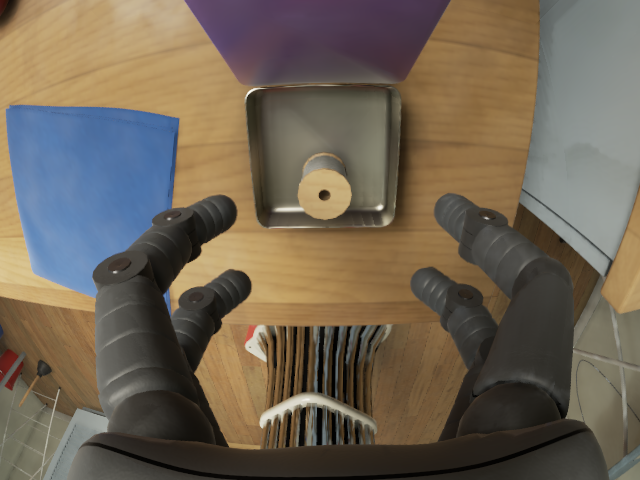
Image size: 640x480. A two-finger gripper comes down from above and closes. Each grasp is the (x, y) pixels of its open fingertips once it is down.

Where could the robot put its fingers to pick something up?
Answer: [[285, 178], [365, 178]]

